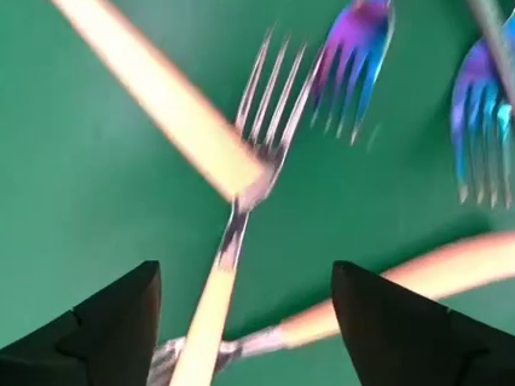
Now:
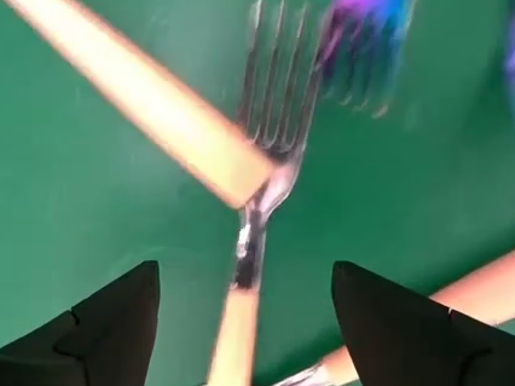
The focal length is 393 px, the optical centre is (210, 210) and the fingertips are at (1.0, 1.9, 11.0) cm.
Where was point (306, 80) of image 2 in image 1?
[294, 102]
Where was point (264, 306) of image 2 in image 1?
[238, 281]
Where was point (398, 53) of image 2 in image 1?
[370, 90]
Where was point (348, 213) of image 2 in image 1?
[315, 209]
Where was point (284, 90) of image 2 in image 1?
[276, 108]
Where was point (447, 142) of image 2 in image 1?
[398, 162]
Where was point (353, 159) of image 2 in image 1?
[324, 168]
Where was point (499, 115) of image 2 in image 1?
[440, 145]
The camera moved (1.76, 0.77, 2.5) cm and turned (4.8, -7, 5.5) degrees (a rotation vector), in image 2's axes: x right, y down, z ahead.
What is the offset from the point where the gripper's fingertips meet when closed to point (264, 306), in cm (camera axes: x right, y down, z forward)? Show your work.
In image 1: (238, 281)
Lens distortion: small
Corrected for the turn = (238, 281) rotated by (-4.8, 7, -5.5) degrees = (296, 312)
Shift in x = 296 - 264 = 32 px
Pixels from centre = 296 - 210 = 86 px
Depth = (focal length * move right - pixels from centre * move ahead) / shift = (393 * 1.76 - 86 * 2.5) / 32 = (691.68 - 215) / 32 = 476.68 / 32 = 14.9 cm
Right of the camera = (x - centre x) * depth / focal length = (264 - 210) * 14.9 / 393 = 2.0 cm
Down from the camera = (y - centre y) * depth / focal length = (306 - 210) * 14.9 / 393 = 3.6 cm
Offset = (right, down, depth) - fingertips = (2.0, 3.6, 14.9) - (1.0, 1.9, 11.0) = (1.0, 1.7, 3.9) cm
Between the fingers? no
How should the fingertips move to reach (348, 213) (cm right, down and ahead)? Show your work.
In image 1: (315, 209)
Lens distortion: small
Corrected for the turn = (315, 209) rotated by (-4.8, 7, -5.5) degrees = (370, 230)
Shift in x = 370 - 348 = 22 px
Pixels from centre = 370 - 210 = 160 px
Depth = (focal length * move right - pixels from centre * move ahead) / shift = (393 * 1.76 - 160 * 2.5) / 22 = (691.68 - 400) / 22 = 291.68 / 22 = 13.3 cm
Right of the camera = (x - centre x) * depth / focal length = (348 - 210) * 13.3 / 393 = 4.7 cm
Down from the camera = (y - centre y) * depth / focal length = (213 - 210) * 13.3 / 393 = 0.1 cm
Offset = (right, down, depth) - fingertips = (4.7, 0.1, 13.3) - (1.0, 1.9, 11.0) = (3.7, -1.8, 2.3) cm
Between the fingers? no
